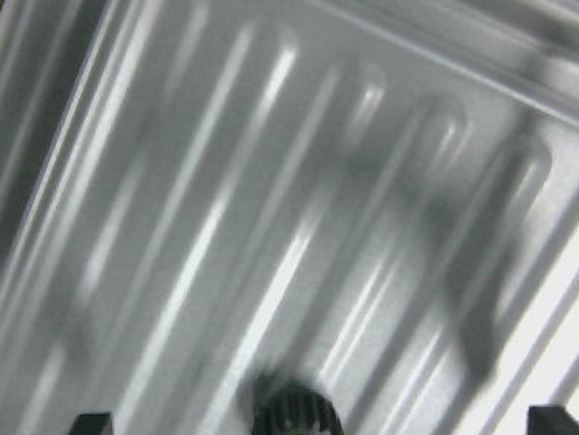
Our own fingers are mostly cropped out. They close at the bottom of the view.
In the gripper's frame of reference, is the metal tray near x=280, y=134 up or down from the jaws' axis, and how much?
A correction of 2.7 in up.

